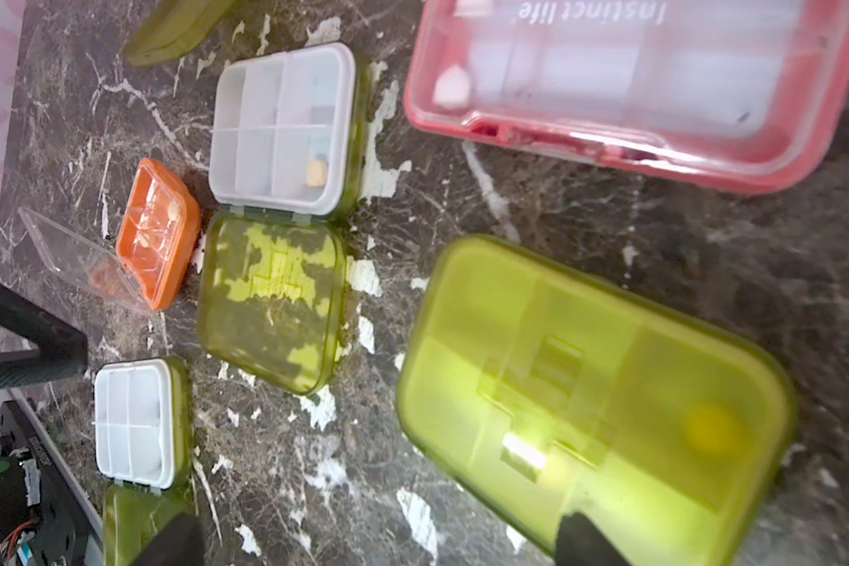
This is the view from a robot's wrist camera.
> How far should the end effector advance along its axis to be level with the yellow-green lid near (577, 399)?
4.2 centimetres
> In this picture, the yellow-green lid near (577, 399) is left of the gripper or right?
right
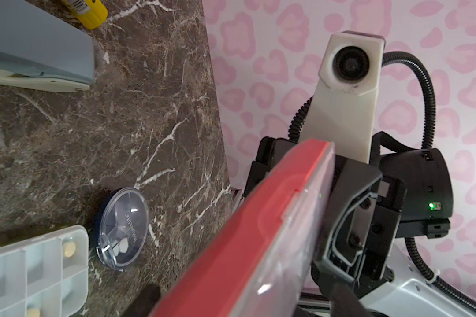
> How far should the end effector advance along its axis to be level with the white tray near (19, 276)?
7.3 centimetres
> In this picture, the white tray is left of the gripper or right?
left
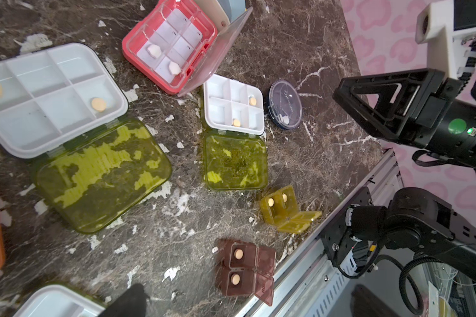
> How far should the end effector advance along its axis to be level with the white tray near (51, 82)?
12.3 centimetres
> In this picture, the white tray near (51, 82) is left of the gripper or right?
left
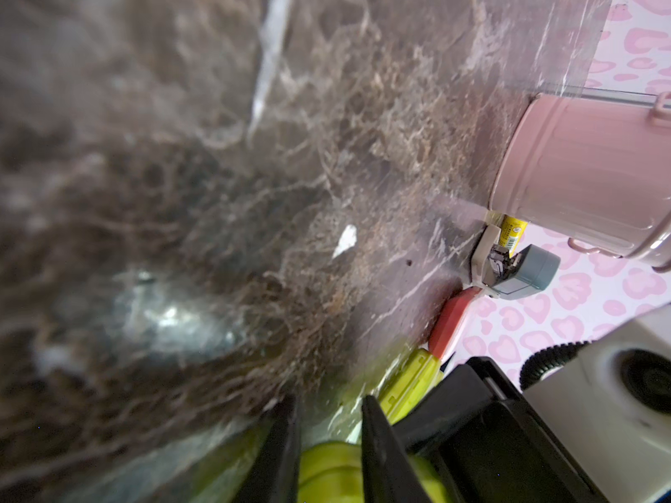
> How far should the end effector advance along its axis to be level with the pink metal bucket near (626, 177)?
11.0 centimetres
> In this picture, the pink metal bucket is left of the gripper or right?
right
